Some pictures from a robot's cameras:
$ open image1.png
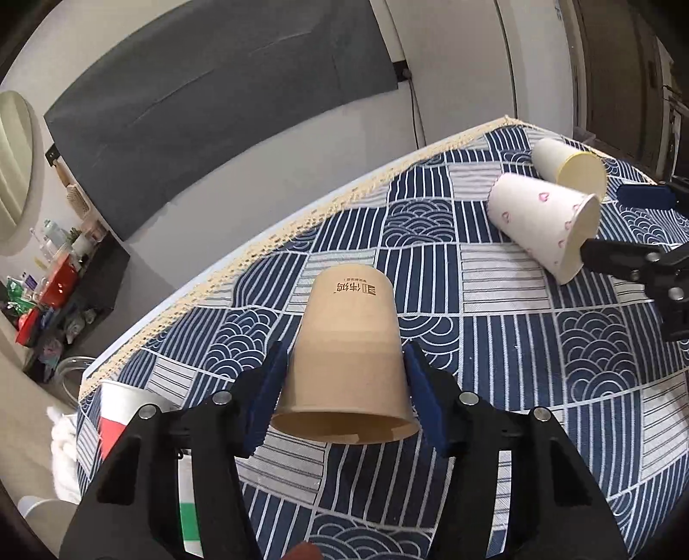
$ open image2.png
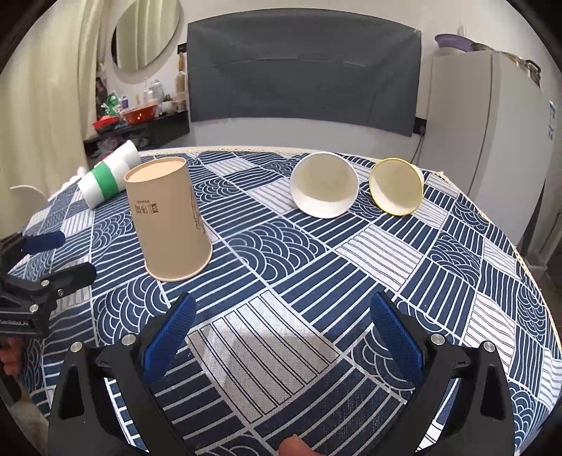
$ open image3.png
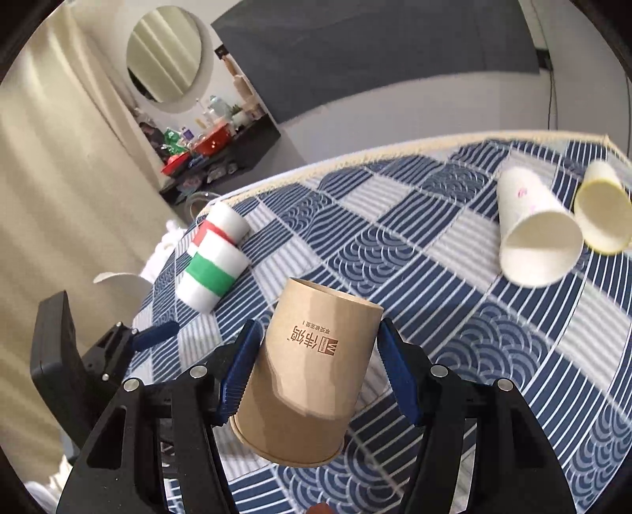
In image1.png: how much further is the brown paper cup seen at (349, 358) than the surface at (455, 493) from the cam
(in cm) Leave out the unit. 6.0
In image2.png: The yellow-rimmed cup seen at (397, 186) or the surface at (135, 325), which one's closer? surface at (135, 325)
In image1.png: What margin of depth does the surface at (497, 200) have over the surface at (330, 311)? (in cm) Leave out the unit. 6.5
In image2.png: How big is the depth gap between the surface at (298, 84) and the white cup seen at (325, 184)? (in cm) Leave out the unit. 57.5
